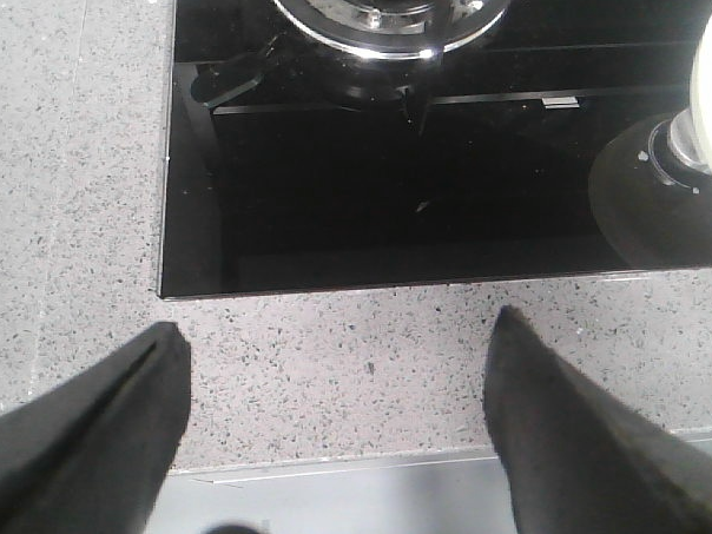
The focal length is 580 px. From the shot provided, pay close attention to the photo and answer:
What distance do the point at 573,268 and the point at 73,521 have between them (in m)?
0.294

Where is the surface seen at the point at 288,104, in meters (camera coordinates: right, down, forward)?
(-0.042, -0.101, 0.354)

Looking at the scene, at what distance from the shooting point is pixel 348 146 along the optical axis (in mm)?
345

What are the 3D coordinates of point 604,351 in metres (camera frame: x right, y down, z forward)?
(0.130, 0.044, 0.309)

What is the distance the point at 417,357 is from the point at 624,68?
0.237 metres

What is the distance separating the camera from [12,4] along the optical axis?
0.377 meters

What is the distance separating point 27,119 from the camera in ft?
1.130

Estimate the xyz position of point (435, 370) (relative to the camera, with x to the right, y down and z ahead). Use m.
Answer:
(0.041, 0.053, 0.301)

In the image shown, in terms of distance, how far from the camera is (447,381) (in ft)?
0.984

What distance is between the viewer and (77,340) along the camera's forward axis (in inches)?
11.73

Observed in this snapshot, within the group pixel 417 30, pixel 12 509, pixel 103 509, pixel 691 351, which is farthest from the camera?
pixel 417 30

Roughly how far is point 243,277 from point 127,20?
0.660 feet

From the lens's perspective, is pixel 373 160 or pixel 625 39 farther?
pixel 625 39

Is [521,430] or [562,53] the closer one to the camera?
[521,430]

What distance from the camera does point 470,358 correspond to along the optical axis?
304mm

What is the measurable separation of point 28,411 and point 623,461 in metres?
0.076

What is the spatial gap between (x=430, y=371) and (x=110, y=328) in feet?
0.546

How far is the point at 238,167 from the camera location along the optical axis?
0.337m

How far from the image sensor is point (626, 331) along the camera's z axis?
31.4cm

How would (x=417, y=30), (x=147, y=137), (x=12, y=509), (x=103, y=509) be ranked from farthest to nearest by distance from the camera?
(x=417, y=30) > (x=147, y=137) > (x=103, y=509) > (x=12, y=509)

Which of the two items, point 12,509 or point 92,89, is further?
point 92,89

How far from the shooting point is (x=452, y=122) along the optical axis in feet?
1.162

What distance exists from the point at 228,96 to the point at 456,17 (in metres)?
0.158
